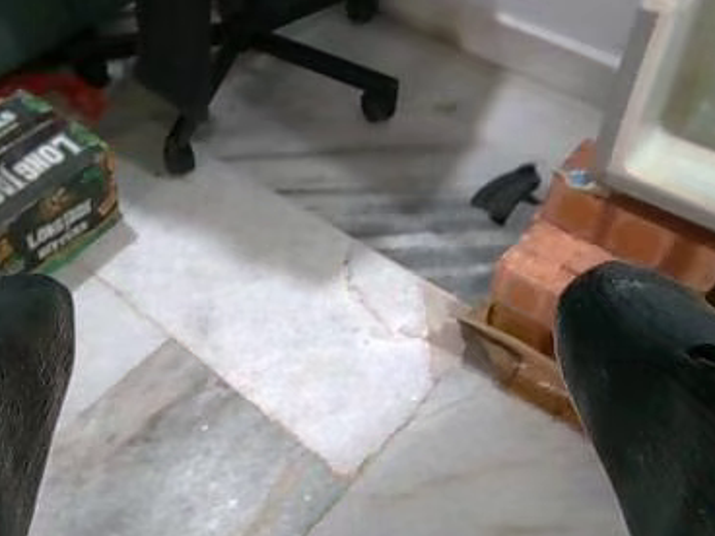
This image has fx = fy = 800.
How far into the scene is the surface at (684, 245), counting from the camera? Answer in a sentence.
I'd say 0.849 metres.
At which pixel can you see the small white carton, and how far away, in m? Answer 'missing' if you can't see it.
missing
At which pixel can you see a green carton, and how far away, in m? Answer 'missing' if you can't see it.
(8, 185), 0.945 metres
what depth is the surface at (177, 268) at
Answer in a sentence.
The camera is 1.047 metres from the surface at (177, 268).
